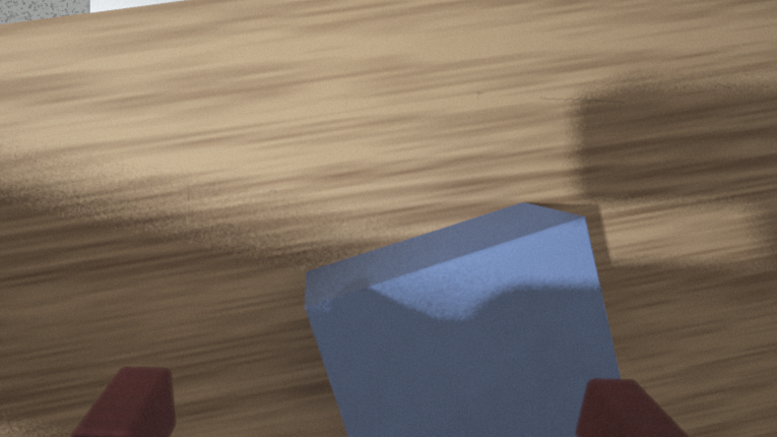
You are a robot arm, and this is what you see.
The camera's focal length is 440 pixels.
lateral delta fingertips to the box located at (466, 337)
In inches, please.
From here, 1.6 inches right.

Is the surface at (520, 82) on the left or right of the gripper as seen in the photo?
Right, I think.

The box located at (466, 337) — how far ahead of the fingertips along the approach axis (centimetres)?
About 7.2 centimetres along the axis.

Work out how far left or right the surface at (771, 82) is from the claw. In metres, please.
About 0.206 metres right.

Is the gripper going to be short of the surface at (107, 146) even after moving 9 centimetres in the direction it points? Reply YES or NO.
YES

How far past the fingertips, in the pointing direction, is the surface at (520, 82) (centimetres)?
About 14.1 centimetres, forward only.

